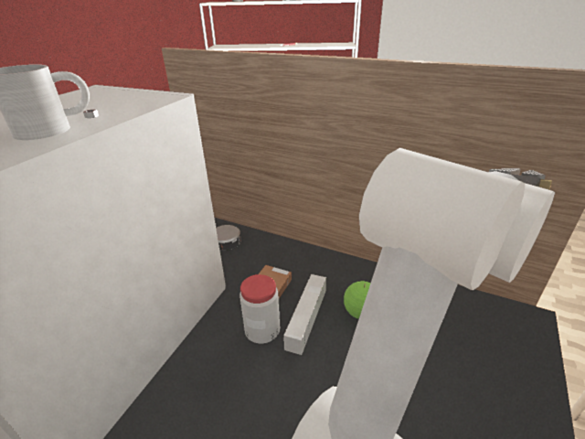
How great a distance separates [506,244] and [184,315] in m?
0.604

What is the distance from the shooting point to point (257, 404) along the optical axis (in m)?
0.620

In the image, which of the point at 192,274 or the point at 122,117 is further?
the point at 192,274

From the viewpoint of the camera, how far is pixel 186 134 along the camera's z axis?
622mm

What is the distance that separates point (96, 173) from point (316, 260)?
601mm

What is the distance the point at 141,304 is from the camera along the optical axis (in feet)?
1.969

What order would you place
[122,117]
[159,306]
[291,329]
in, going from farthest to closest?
[291,329] → [159,306] → [122,117]

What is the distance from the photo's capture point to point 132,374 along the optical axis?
0.614 meters

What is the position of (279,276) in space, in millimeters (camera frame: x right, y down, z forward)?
(-32, 138, 861)

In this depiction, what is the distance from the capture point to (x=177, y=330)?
2.344ft

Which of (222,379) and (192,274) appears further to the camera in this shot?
(192,274)

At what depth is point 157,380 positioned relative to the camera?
664 millimetres

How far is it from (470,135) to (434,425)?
61.4 centimetres

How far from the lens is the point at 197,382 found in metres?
0.658

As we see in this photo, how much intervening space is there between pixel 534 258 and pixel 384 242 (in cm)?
78.6

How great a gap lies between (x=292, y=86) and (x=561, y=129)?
0.631 metres

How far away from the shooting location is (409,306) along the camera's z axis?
318 millimetres

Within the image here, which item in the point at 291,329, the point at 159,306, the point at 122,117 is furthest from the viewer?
the point at 291,329

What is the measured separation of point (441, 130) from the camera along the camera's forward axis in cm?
85.0

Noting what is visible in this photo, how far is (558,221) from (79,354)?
100.2 cm

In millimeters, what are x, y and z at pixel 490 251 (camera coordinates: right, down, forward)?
(162, 26, 290)

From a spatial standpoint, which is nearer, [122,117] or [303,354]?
[122,117]

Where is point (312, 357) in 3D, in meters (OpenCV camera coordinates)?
(0.039, 0.270, 0.698)
